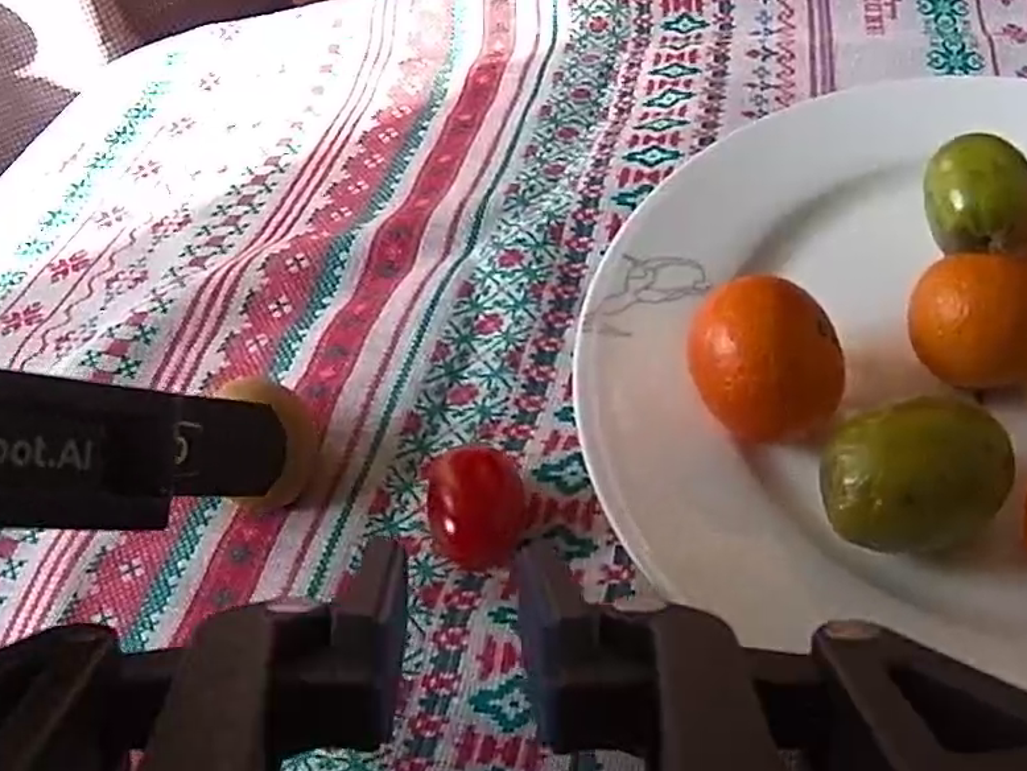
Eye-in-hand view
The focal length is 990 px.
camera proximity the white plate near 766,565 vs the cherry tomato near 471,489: the white plate
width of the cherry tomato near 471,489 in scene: 0.020 m
